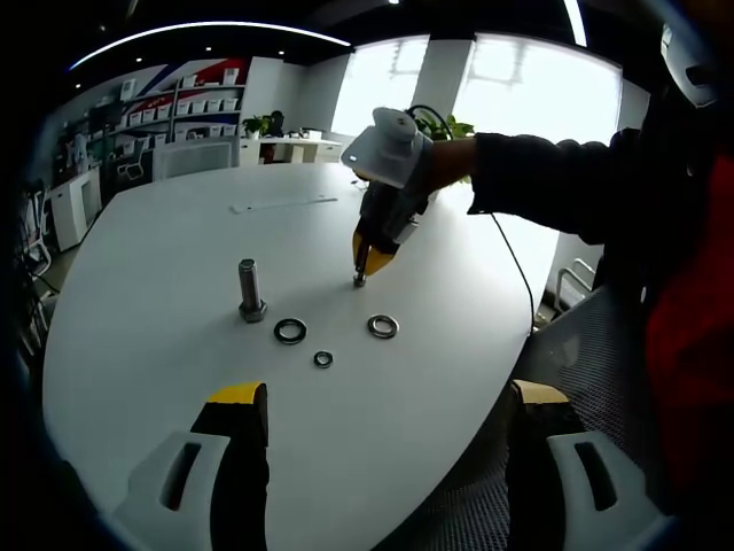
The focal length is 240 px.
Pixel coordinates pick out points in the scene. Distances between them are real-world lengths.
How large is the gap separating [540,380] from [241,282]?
0.35 m

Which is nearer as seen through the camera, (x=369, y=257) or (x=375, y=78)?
(x=369, y=257)

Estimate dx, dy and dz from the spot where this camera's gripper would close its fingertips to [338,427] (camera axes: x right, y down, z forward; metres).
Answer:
(-0.038, 0.059, 0.054)

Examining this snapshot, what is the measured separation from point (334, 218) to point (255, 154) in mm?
2375

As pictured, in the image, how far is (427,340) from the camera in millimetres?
279

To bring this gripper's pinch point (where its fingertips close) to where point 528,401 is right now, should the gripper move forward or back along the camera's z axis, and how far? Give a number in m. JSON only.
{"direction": "back", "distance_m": 0.036}

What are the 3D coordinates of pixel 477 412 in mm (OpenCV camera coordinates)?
(97, 132, 206)

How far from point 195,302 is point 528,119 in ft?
9.97

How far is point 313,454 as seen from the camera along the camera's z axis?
0.14 meters

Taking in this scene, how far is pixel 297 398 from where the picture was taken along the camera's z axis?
0.18m

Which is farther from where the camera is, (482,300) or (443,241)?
(443,241)

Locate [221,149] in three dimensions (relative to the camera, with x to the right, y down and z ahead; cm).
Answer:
(-72.2, -59.9, 80.6)

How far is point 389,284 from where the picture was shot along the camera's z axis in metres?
0.36

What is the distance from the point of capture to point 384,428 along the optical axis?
178mm

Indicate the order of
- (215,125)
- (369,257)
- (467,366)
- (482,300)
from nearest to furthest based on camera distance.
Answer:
(467,366), (369,257), (482,300), (215,125)

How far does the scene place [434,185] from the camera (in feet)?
0.81

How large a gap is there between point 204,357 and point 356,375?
0.498 feet

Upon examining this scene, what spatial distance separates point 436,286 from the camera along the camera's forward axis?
0.39 m

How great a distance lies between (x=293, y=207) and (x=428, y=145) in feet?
1.38

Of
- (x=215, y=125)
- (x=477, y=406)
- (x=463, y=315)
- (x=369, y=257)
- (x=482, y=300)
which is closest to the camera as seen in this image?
(x=477, y=406)

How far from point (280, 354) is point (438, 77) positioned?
11.391ft

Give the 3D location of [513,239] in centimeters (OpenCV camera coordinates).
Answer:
(46.7, -15.1, 76.2)

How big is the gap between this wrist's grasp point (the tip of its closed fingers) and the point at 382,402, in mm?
98

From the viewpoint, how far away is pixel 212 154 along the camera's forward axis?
779mm

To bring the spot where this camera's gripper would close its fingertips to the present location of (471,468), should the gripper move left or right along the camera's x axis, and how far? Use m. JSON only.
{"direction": "right", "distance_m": 0.075}

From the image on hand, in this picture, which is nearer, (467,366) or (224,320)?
(224,320)

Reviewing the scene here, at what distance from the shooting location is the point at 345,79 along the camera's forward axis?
10.530 ft
